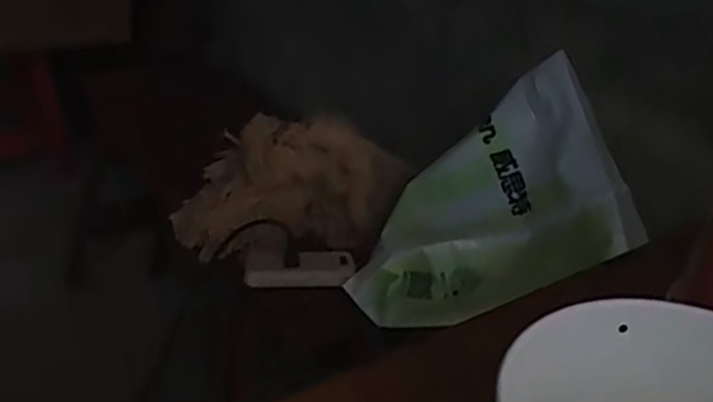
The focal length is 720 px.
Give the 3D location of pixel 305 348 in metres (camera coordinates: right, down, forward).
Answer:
(-0.065, 0.189, 0.925)

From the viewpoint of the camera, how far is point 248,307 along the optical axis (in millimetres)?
934

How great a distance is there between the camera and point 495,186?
87.2 cm

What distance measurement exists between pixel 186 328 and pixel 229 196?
18.6 centimetres

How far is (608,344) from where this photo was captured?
36.5 cm

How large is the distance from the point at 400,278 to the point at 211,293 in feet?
0.847

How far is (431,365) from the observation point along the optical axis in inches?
18.25

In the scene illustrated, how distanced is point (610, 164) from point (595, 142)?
30mm

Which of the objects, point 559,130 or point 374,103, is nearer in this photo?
point 559,130

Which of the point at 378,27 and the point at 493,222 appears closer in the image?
the point at 493,222

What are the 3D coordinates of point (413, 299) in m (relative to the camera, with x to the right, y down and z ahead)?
(0.069, 0.120, 0.873)

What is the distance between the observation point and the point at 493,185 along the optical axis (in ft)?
2.866

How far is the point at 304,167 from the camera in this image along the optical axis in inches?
38.09

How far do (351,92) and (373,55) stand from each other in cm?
10.1

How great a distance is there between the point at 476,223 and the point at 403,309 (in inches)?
5.44

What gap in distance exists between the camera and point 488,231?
885 mm

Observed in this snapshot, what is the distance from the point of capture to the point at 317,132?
3.132ft

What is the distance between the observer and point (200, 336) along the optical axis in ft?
3.157

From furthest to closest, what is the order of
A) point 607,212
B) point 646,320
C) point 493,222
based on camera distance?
point 493,222
point 607,212
point 646,320

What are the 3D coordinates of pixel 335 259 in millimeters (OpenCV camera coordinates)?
(-27, 77, 942)

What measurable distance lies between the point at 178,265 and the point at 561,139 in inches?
47.95

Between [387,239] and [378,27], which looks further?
[378,27]

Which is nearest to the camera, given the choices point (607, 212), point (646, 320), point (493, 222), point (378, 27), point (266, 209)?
point (646, 320)
